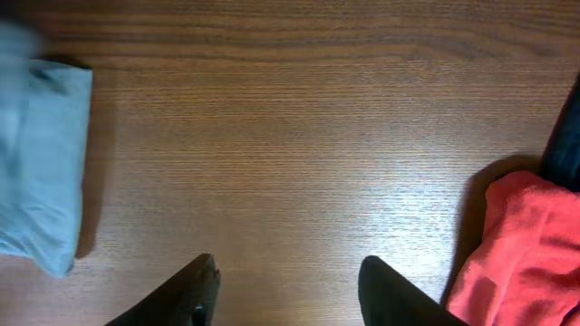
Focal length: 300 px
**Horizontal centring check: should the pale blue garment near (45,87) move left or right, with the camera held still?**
right

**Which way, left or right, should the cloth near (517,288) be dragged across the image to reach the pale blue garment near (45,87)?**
left

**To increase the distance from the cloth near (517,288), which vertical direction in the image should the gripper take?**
up

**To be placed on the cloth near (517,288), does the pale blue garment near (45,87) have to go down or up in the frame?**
down

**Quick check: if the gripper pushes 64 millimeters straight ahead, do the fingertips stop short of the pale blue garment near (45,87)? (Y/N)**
Y

